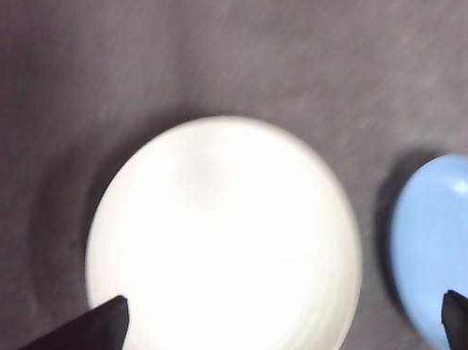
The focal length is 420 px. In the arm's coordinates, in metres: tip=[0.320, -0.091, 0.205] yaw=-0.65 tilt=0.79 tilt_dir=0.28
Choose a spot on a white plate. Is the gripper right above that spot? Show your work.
White plate: pixel (224, 263)
Spot straight below the gripper: (142, 309)
Error right in the image ≈ 0.055 m
Error up in the image ≈ 0.032 m
Image right, in the arm's axes = (cos(yaw), sin(yaw)) = (cos(-0.65), sin(-0.65)) = (0.796, -0.605)
Image up, in the arm's axes = (-sin(yaw), cos(yaw)) = (0.605, 0.796)
Move = error right * image right + error up * image up = 0.055 * (0.796, -0.605) + 0.032 * (0.605, 0.796) = (0.063, -0.008) m
New position = tip + move = (0.320, -0.091) + (0.063, -0.008) = (0.383, -0.099) m
Distance to move = sqrt(0.063^2 + (-0.008)^2) = 0.064 m
Lined up (within 0.02 m)? 0.064 >= 0.02, so no
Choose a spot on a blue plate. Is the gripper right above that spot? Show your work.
Blue plate: pixel (460, 240)
Spot straight below the gripper: (142, 309)
Error right in the image ≈ 0.317 m
Error up in the image ≈ 0.069 m
Image right, in the arm's axes = (cos(yaw), sin(yaw)) = (cos(-0.65), sin(-0.65)) = (0.796, -0.605)
Image up, in the arm's axes = (-sin(yaw), cos(yaw)) = (0.605, 0.796)
Move = error right * image right + error up * image up = 0.317 * (0.796, -0.605) + 0.069 * (0.605, 0.796) = (0.294, -0.137) m
New position = tip + move = (0.320, -0.091) + (0.294, -0.137) = (0.614, -0.228) m
Distance to move = sqrt(0.294^2 + (-0.137)^2) = 0.324 m
Lined up (within 0.02 m)? 0.324 >= 0.02, so no
